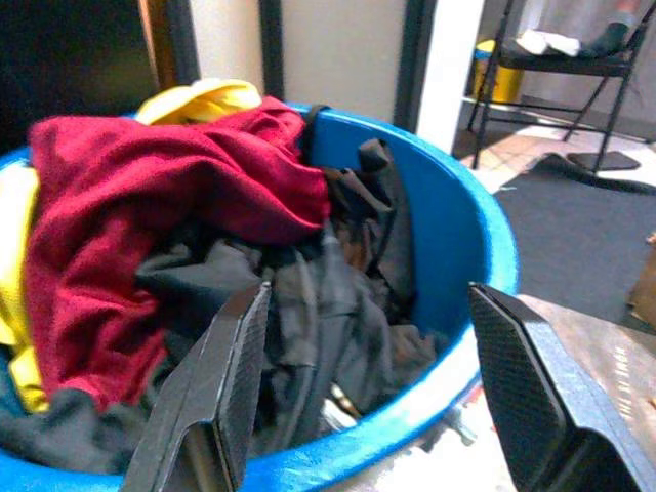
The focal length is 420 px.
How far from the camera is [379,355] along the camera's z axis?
24.4cm

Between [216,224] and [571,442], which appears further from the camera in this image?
[216,224]

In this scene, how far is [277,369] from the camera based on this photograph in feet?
0.795

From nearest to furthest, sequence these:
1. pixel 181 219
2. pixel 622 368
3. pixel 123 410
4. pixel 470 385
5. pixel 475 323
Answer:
pixel 475 323 < pixel 470 385 < pixel 123 410 < pixel 181 219 < pixel 622 368

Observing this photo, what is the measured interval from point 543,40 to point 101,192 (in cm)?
140.4

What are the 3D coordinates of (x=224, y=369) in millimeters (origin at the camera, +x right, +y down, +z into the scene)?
(-19, 23, 76)

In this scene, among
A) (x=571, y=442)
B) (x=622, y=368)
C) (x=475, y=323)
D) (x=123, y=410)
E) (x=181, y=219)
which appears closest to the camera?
(x=571, y=442)

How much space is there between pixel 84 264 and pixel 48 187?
0.194 feet

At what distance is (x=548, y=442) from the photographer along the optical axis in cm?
6.9

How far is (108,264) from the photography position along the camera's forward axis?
220 millimetres

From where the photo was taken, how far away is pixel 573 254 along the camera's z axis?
103.5 cm

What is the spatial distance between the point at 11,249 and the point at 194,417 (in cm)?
20.3

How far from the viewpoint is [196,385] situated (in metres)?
0.073

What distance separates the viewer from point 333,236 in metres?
0.302

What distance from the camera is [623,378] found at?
750mm

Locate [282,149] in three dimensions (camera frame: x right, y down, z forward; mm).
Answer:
(-29, -58, 260)

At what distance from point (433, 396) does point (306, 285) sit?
146mm

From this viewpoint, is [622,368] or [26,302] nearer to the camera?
[26,302]

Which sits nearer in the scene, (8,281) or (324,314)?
(8,281)

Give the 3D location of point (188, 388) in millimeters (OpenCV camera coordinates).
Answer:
(-24, 25, 72)

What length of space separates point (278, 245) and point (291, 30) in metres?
0.716

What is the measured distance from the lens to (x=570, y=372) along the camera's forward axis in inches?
2.91

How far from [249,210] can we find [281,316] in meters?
0.069
